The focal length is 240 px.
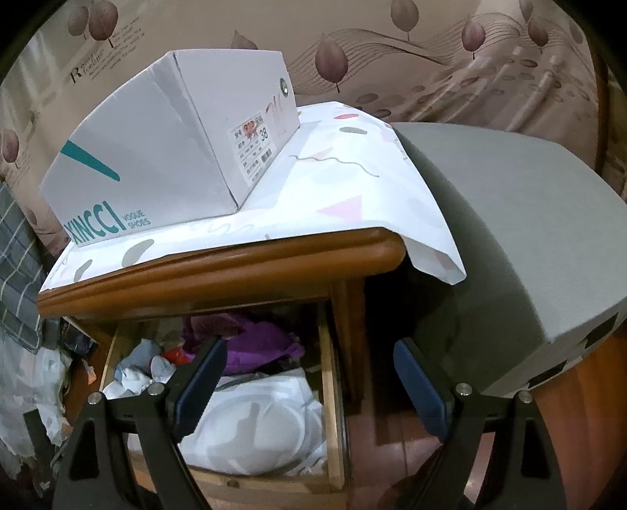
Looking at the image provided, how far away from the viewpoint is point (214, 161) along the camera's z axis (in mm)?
119

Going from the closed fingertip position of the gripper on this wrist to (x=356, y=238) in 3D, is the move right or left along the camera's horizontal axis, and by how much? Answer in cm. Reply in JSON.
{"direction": "right", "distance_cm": 2.2}

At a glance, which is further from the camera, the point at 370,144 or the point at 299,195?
the point at 370,144

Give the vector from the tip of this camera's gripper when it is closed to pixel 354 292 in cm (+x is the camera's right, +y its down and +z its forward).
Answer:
(3.4, -1.9, 6.0)

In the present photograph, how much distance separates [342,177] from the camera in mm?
149

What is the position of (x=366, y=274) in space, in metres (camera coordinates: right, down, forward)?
(0.030, 0.002, 0.125)

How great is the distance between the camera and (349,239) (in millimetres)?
117

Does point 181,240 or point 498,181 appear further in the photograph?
point 498,181

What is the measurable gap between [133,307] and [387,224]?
0.182 metres

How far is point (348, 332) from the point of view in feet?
0.767

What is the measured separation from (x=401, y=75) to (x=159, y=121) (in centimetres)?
42.5

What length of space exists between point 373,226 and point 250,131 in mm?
119

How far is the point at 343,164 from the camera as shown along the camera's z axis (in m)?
0.162

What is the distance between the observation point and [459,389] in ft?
0.212

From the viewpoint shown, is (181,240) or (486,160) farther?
(486,160)

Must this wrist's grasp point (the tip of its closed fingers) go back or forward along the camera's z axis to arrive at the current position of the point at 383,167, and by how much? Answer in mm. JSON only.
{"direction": "forward", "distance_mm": 38}

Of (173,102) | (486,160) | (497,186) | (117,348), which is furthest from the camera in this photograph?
(117,348)

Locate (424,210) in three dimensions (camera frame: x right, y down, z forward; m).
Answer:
(0.079, -0.042, 0.149)

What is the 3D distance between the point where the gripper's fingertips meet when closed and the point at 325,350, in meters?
0.114

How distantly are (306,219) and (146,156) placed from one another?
0.356 ft

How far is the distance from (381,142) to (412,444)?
0.534 meters

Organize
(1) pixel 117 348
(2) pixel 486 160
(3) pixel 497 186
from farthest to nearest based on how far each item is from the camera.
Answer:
(1) pixel 117 348
(2) pixel 486 160
(3) pixel 497 186

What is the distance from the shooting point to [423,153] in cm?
23.6

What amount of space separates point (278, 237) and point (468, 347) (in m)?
0.195

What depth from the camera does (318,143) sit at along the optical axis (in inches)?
8.20

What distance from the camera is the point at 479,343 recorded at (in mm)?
159

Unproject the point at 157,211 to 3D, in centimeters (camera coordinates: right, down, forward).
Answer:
(-10.8, -4.2, 14.3)
